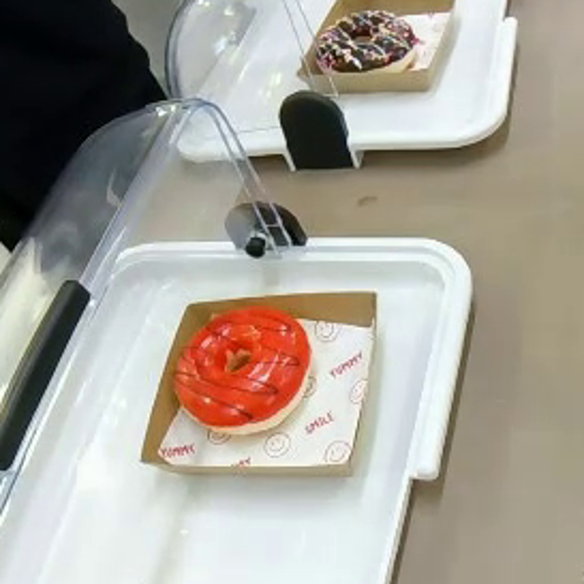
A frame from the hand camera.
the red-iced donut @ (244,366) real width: 8.7 cm.
